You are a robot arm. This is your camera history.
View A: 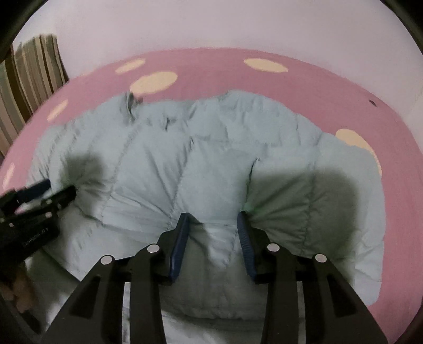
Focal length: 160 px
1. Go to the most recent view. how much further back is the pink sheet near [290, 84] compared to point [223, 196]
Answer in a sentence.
It's 133 mm deeper.
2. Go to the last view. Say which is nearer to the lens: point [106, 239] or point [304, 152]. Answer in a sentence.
The closer one is point [106, 239].
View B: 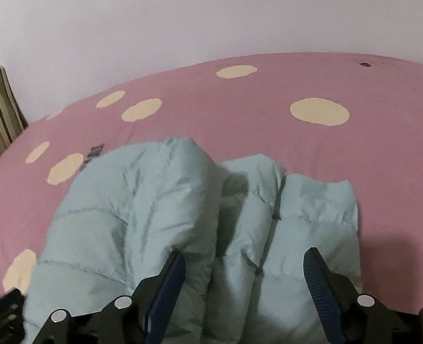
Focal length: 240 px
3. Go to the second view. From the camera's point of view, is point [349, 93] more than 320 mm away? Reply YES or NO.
YES
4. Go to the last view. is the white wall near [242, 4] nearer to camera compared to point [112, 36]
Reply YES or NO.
YES
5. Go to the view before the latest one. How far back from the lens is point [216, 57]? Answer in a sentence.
I'd say 349 mm.
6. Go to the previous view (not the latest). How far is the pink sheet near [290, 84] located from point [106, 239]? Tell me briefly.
383 mm or so.
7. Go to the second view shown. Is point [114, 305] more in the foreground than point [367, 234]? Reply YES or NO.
YES
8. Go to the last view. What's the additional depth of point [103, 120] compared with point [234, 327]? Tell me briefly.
481 mm farther.
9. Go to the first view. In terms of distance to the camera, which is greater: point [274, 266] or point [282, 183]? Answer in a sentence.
It's point [282, 183].
